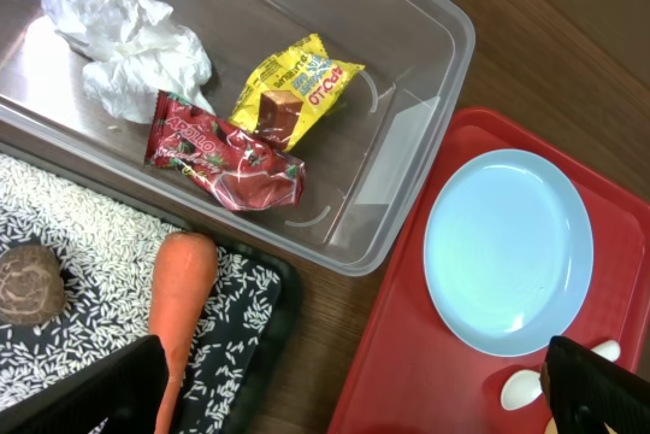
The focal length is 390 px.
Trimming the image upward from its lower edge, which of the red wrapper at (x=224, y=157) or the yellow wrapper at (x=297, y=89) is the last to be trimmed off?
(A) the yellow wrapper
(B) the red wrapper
A
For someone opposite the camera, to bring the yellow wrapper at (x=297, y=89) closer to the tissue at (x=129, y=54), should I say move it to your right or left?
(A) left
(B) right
B
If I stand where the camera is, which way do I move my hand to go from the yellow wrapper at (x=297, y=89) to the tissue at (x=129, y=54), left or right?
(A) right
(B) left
B
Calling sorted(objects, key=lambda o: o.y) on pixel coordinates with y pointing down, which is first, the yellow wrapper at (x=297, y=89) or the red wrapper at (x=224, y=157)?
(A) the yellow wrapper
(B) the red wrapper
A
